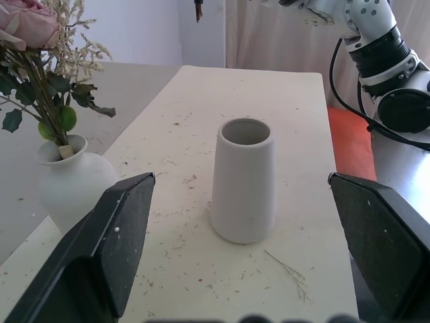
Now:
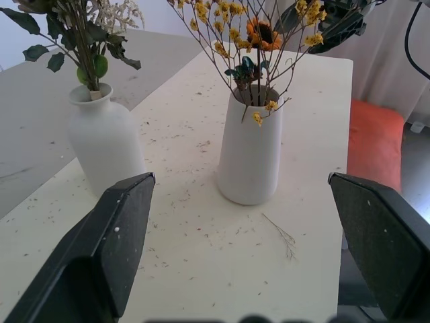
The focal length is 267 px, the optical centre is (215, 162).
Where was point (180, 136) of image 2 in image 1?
[163, 173]
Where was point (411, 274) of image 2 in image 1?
on the gripper
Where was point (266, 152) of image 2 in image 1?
[263, 188]
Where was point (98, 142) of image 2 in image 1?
[76, 203]
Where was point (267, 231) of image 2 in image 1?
[274, 271]
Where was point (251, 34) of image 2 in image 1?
moved
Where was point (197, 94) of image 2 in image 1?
[175, 125]
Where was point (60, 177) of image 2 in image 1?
[34, 240]
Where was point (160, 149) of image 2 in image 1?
hidden
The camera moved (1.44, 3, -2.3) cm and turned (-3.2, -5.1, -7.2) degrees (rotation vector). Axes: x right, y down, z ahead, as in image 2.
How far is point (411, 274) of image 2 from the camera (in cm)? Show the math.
Same point in image 1: it moves with the camera, so can't triangulate
Depth by eye ≈ 6.2 cm
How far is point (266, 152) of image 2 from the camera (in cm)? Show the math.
Same point in image 1: (263, 188)
Lens distortion: small
Without the rotation = (263, 188) rotated by (3.2, 5.1, 7.2) degrees = (285, 181)
Shift in y = 181 − 152 = 29 px
Pixels from centre = 181 − 162 = 19 px
Depth = (focal length × move down − pixels from centre × move ahead) ÷ shift = (267 × 3 − 19 × (-2.3)) ÷ 29 = (801 − (-43.7)) ÷ 29 = 844.7 ÷ 29 = 29.1 cm
